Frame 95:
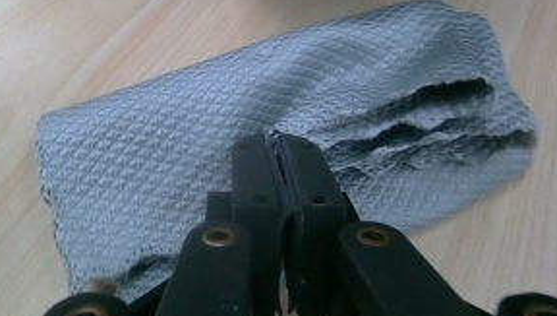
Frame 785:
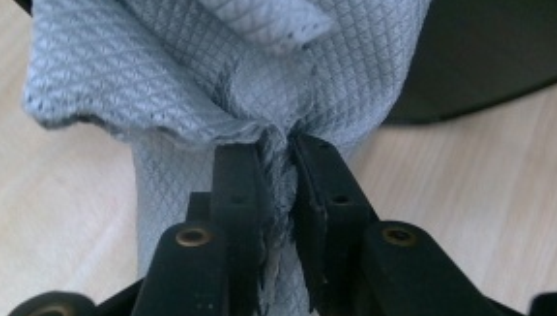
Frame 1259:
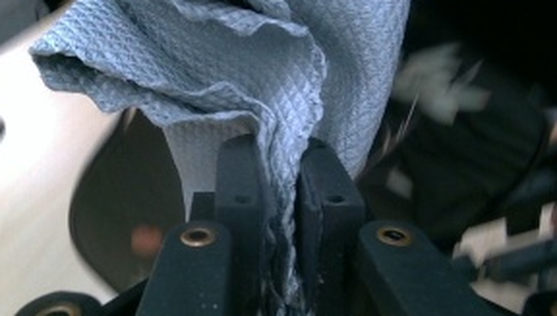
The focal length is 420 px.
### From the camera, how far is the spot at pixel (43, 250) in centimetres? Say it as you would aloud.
Thirty-one centimetres

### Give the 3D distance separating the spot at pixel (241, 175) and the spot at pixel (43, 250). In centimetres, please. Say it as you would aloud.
Twenty-nine centimetres

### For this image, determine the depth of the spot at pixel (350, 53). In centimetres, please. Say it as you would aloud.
Nine centimetres

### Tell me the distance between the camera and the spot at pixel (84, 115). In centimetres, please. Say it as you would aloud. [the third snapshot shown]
Thirty-nine centimetres

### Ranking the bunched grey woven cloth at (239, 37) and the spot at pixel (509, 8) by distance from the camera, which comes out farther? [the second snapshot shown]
The spot at pixel (509, 8)

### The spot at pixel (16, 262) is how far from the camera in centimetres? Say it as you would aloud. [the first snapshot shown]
Ten centimetres

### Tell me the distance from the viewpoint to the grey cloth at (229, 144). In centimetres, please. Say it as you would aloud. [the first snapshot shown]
Ten centimetres

